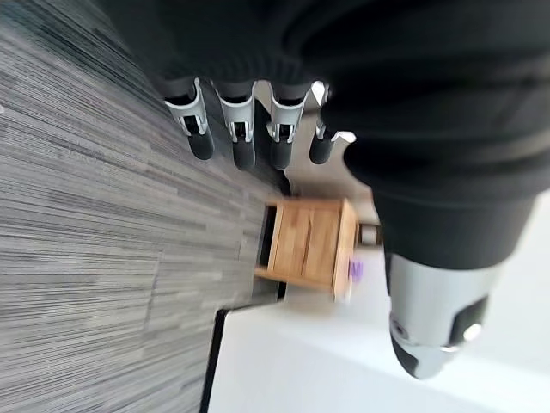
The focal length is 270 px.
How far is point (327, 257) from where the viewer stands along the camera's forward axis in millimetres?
1177

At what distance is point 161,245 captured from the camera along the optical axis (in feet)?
2.653

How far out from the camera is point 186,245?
893 millimetres

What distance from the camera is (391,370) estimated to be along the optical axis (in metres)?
0.792

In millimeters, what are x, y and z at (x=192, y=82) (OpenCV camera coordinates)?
(-34, -54, 105)

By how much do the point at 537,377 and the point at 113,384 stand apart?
4.692 ft

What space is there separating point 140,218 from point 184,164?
221mm

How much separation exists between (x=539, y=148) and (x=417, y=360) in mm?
82

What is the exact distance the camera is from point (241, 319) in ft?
3.464

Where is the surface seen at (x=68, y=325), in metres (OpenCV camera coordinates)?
(-0.481, 0.235, 0.610)

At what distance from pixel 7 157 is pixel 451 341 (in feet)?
2.321

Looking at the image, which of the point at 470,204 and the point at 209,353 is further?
the point at 209,353

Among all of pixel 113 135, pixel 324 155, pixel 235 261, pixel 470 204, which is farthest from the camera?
pixel 235 261

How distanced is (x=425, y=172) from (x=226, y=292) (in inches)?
44.25

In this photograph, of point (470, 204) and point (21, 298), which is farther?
point (21, 298)

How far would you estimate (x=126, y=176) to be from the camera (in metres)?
0.696

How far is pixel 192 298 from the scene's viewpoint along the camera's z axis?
0.946 m

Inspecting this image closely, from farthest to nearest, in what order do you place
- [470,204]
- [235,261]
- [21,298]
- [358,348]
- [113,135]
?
[235,261], [358,348], [113,135], [21,298], [470,204]

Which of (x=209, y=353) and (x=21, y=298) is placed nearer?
(x=21, y=298)

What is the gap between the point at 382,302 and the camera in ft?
4.309

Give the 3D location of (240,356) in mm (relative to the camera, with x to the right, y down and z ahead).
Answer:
(-154, 507, 1017)

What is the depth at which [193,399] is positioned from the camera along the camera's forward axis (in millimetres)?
1007

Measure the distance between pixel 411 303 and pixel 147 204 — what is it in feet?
2.595
